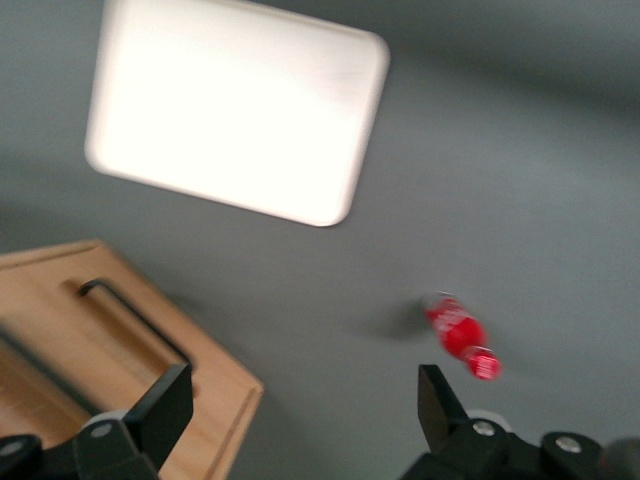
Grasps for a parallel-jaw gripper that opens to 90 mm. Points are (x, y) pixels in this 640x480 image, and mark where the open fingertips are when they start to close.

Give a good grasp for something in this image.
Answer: [[452, 361], [498, 348]]

